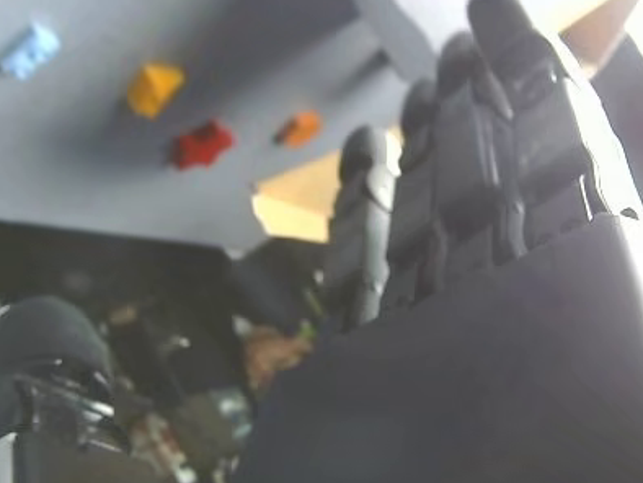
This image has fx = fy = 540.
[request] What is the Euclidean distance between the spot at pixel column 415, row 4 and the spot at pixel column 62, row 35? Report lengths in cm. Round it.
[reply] 21 centimetres.
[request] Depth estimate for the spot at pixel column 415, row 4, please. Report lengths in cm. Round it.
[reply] 29 centimetres.
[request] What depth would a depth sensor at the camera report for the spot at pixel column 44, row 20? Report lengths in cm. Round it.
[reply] 32 centimetres.
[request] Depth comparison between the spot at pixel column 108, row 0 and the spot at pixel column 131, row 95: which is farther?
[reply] The spot at pixel column 131, row 95.
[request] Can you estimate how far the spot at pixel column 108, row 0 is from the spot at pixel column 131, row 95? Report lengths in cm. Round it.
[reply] 9 centimetres.
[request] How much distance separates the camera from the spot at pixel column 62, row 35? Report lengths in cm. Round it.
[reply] 33 centimetres.
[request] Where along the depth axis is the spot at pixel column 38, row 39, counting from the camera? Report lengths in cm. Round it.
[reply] 32 centimetres.
